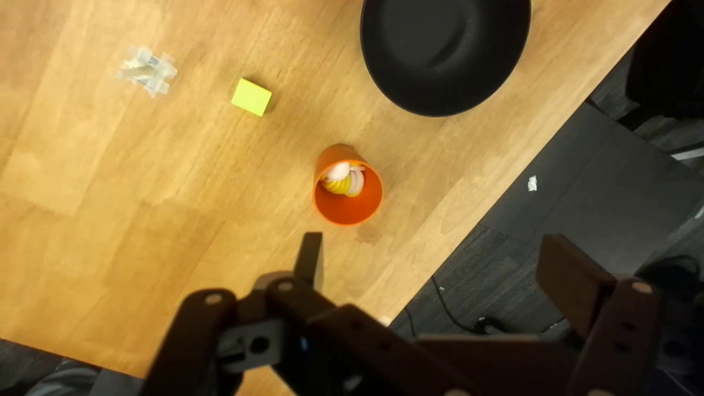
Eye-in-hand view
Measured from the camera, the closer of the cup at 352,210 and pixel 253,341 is pixel 253,341.
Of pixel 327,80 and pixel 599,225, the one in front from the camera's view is pixel 327,80.
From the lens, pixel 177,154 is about 465 millimeters away.
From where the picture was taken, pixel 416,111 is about 419 millimeters away.
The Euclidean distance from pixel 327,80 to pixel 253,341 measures 383 millimeters.
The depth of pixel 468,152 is 525 millimeters.
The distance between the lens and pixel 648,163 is 893 millimeters.
